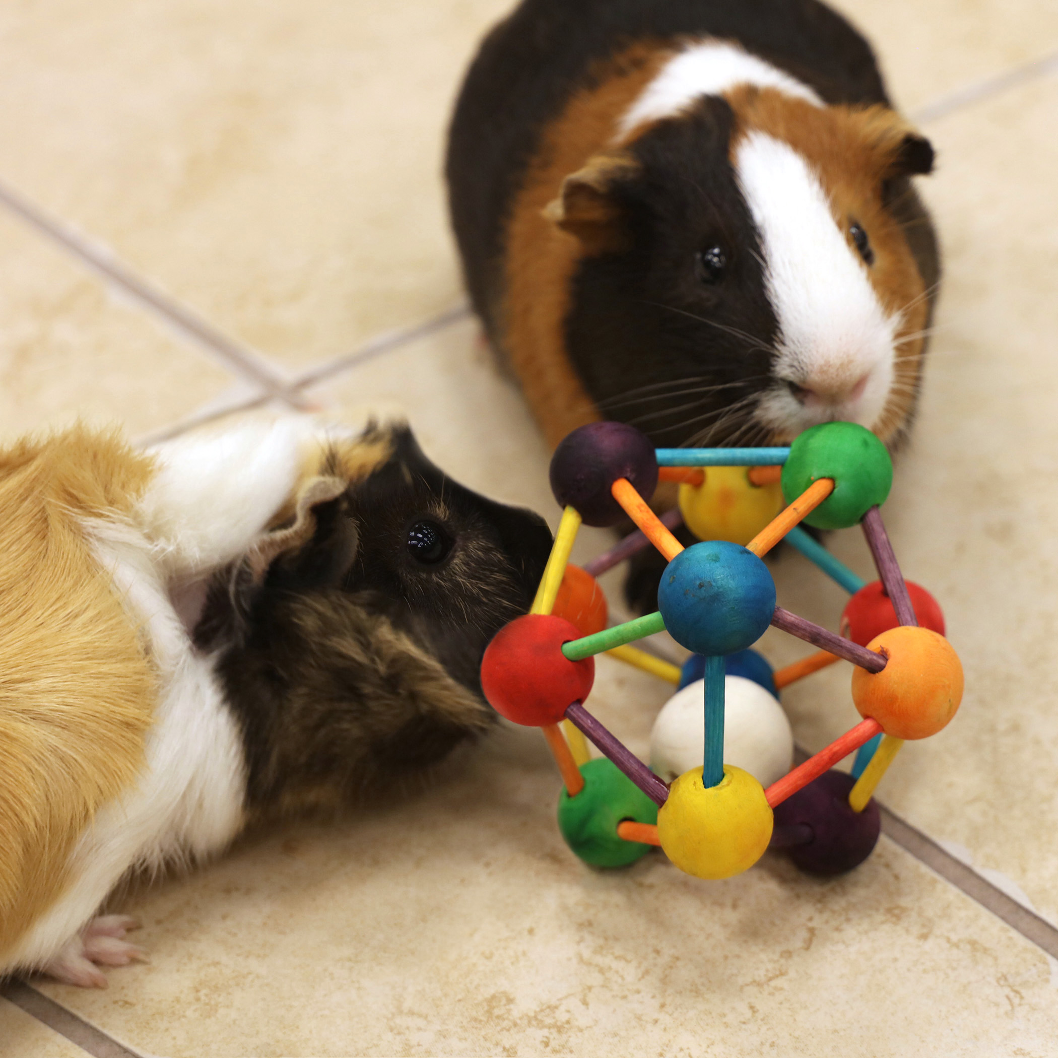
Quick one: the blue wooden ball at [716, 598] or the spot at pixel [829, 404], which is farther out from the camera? spot at pixel [829, 404]
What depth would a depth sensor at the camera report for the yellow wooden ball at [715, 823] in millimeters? 378
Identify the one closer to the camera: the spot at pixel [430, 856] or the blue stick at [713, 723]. blue stick at [713, 723]
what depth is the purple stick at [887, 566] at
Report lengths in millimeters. 412
